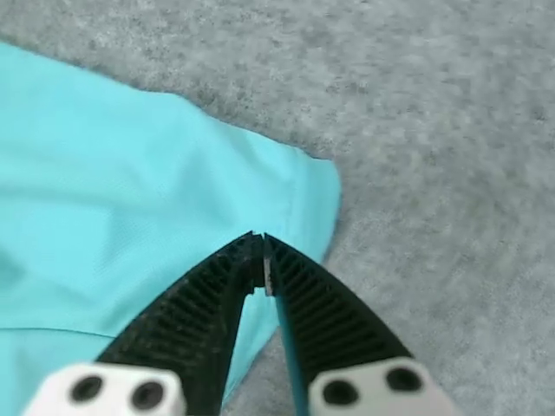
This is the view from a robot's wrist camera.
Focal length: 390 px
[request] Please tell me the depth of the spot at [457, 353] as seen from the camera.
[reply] 23.2 centimeters
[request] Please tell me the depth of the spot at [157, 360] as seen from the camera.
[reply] 8.3 centimeters
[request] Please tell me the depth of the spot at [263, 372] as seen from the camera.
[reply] 21.6 centimeters
